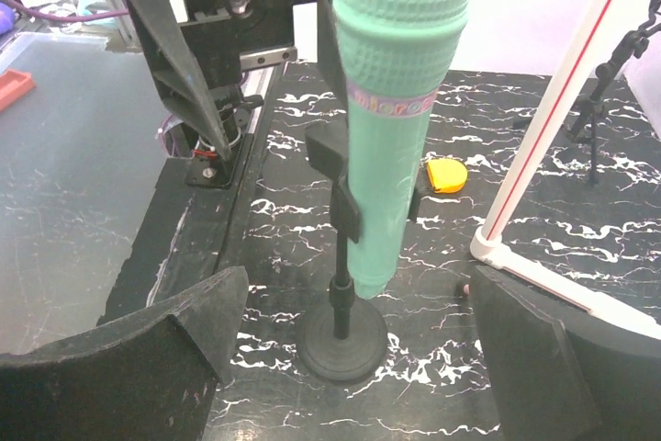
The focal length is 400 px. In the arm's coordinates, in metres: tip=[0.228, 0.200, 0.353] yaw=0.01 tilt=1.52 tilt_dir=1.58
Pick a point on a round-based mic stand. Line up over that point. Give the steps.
Round-based mic stand: at (341, 328)
Where the gripper would land: (340, 434)
Gap right in the picture ≈ -0.001 m
Gap up in the picture ≈ 0.096 m
Picture right, in the arm's axes = (cos(yaw), sin(yaw)) = (cos(0.01), sin(0.01)) = (1.000, 0.010)
Picture up, in the arm's axes = (-sin(yaw), cos(yaw)) = (-0.010, 1.000)
Move = gap right × picture right + gap up × picture up = -0.001 × (1.000, 0.010) + 0.096 × (-0.010, 1.000) = (-0.002, 0.096) m
New position = tip + move = (0.228, 0.200) + (-0.002, 0.096) = (0.226, 0.296) m
Distance to move = √((-0.002)² + 0.096²) = 0.096 m
Lined up before moving (within 0.02 m)? 0.096 ≥ 0.02, so no
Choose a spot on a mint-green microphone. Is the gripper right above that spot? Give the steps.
Mint-green microphone: at (398, 34)
Where the gripper would land: (340, 434)
Gap right in the picture ≈ 0.008 m
Gap up in the picture ≈ 0.043 m
Picture right, in the arm's axes = (cos(yaw), sin(yaw)) = (cos(0.01), sin(0.01)) = (1.000, 0.010)
Picture up, in the arm's axes = (-sin(yaw), cos(yaw)) = (-0.010, 1.000)
Move = gap right × picture right + gap up × picture up = 0.008 × (1.000, 0.010) + 0.043 × (-0.010, 1.000) = (0.008, 0.043) m
New position = tip + move = (0.228, 0.200) + (0.008, 0.043) = (0.236, 0.243) m
Distance to move = √(0.008² + 0.043²) = 0.044 m
Lined up (within 0.02 m)? 0.044 ≥ 0.02, so no
